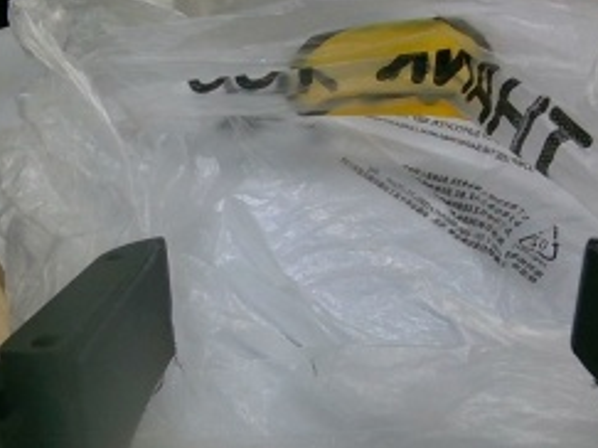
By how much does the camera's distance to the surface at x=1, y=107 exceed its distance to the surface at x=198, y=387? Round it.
approximately 21 centimetres
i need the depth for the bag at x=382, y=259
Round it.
approximately 21 centimetres
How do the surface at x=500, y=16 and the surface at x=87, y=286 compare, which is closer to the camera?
the surface at x=87, y=286
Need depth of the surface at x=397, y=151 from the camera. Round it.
approximately 24 centimetres
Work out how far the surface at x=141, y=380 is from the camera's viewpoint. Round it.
approximately 9 centimetres
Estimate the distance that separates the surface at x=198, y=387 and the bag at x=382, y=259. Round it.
approximately 8 centimetres
